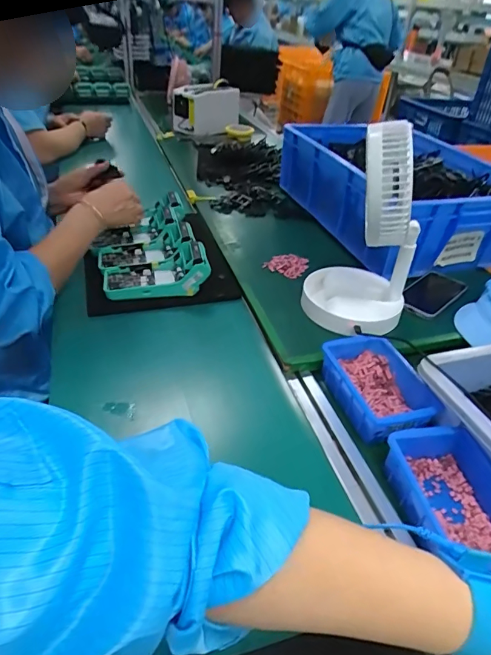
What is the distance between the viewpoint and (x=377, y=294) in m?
0.71

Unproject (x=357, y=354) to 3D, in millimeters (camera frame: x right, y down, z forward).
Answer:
(156, 38, 603)

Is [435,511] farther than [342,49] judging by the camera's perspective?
No

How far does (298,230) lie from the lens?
3.041ft

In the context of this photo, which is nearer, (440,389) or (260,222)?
(440,389)

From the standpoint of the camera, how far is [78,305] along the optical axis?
669 millimetres

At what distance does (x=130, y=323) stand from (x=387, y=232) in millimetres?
407

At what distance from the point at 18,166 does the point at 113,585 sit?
24.25 inches

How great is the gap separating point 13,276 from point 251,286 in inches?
14.13

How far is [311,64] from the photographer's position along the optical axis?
2000 millimetres

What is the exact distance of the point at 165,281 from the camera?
73.2cm

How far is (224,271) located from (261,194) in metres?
0.28

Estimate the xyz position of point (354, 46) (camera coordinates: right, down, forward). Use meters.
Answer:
(0.449, -1.159, 1.798)

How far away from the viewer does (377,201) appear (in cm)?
51.4

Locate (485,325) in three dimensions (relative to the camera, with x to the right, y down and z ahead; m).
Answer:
(0.361, -0.004, 0.654)

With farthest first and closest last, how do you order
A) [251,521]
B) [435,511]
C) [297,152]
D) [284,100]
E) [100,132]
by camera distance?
[284,100] > [100,132] > [297,152] > [435,511] > [251,521]

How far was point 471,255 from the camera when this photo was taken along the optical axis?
793mm

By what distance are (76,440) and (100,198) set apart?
0.59 metres

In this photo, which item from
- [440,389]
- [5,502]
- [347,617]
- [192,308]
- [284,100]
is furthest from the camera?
[284,100]

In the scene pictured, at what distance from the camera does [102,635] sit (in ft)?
0.68

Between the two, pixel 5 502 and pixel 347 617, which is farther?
pixel 347 617

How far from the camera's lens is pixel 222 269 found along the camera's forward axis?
0.79 meters

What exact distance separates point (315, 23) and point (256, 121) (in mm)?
475
